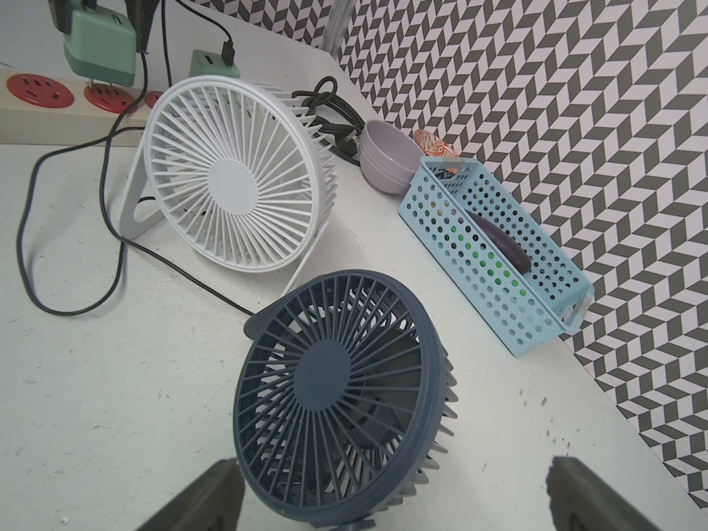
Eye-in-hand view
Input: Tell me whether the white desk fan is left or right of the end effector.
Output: left
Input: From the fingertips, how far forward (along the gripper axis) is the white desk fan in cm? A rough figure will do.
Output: 17 cm
